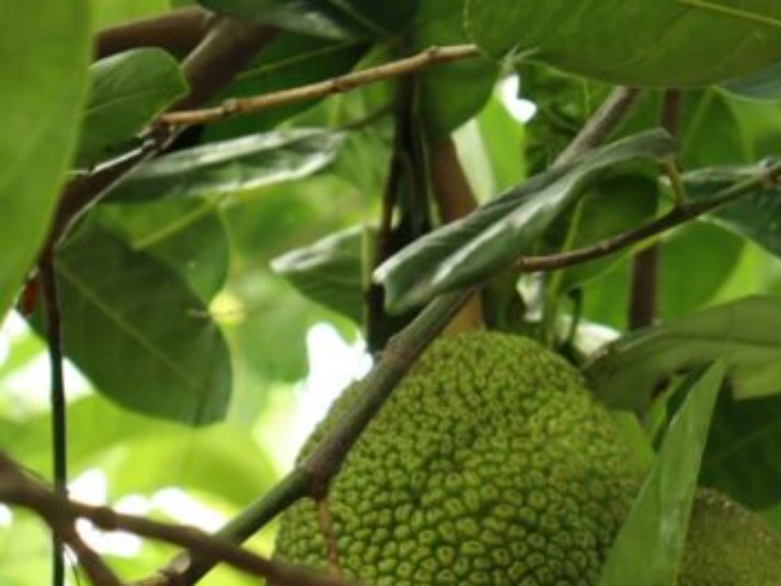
<question>What's the 3D distance the thin twig at (319, 87) to the jackfruit at (478, 536)?
(1) 29 cm (2) 14 cm</question>
<answer>(1) 29 cm</answer>
<question>From the camera, how far is the jackfruit at (478, 536)?
(1) 192 cm (2) 351 cm</question>
<answer>(1) 192 cm</answer>
